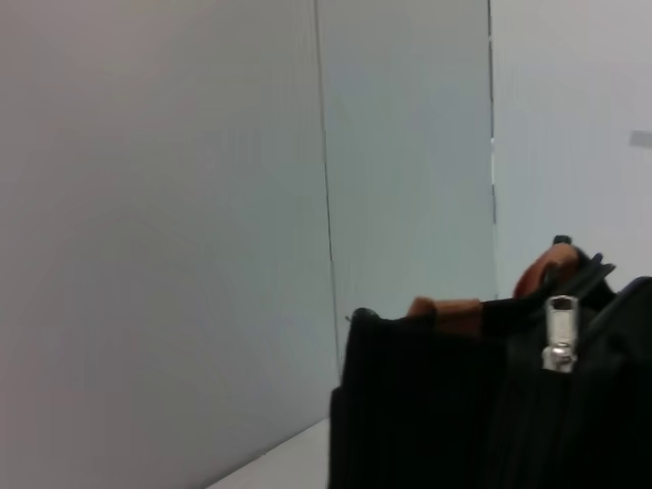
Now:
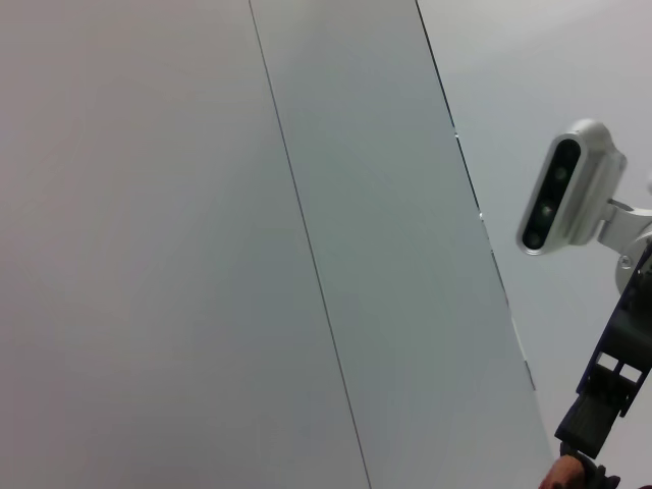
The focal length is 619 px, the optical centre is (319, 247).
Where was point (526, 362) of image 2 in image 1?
[493, 187]
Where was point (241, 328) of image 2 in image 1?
[233, 75]
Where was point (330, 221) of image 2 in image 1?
out of view
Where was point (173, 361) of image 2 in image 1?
[159, 89]
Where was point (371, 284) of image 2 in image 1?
[369, 66]
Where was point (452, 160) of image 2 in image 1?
out of view
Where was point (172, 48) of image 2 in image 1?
out of view
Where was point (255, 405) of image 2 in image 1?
[236, 159]
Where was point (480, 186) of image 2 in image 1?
out of view
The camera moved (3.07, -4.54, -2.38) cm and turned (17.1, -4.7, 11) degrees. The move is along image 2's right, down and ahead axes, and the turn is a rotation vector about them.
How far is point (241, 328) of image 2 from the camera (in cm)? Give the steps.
Same point in image 1: (233, 75)
Lens distortion: small
Without the rotation = (233, 75) rotated by (-17.1, 4.7, -11) degrees = (274, 277)
Parallax in y = 277 - 328 = -51 px
Pixels from centre = 277 - 247 = 30 px
Depth = (focal length * move down - pixels from centre * move ahead) / parallax = (619 * (-4.54) - 30 * (-2.38)) / (-51) = (-2810.26 - (-71.4)) / (-51) = -2738.86 / (-51) = 53.7 cm
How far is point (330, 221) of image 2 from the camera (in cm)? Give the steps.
Same point in image 1: out of view, so can't triangulate
Estimated depth ≈ 68.3 cm
